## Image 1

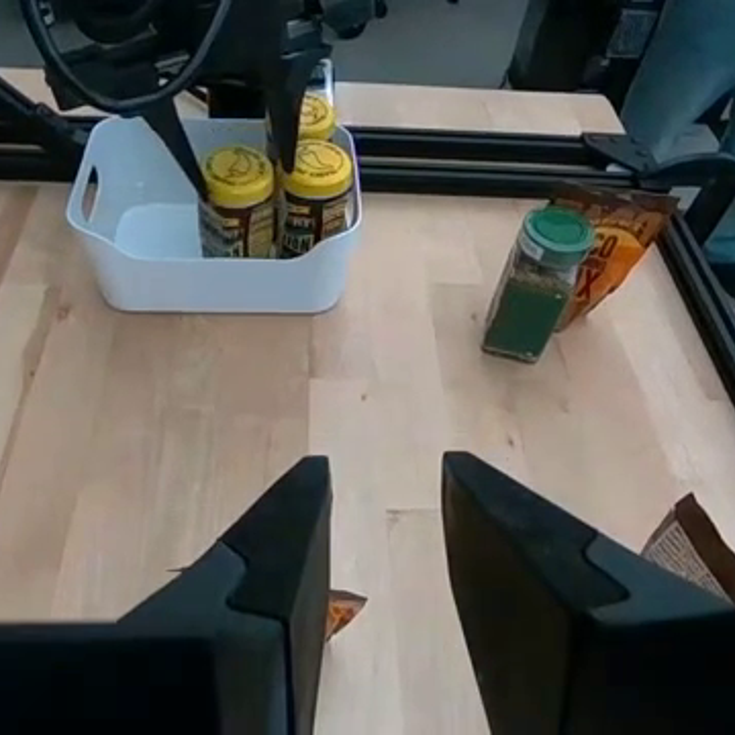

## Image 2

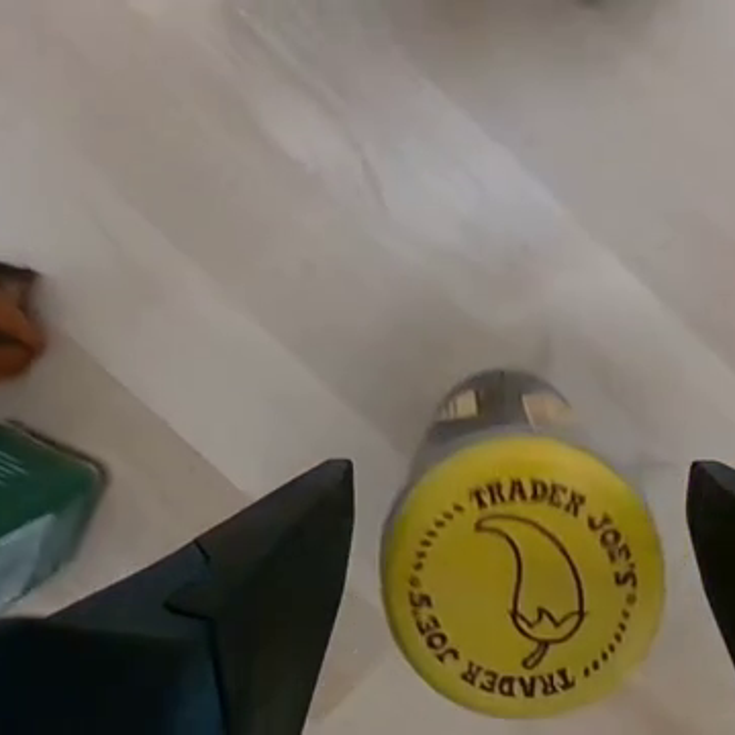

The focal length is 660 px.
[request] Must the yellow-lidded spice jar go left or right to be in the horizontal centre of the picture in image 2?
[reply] Left.
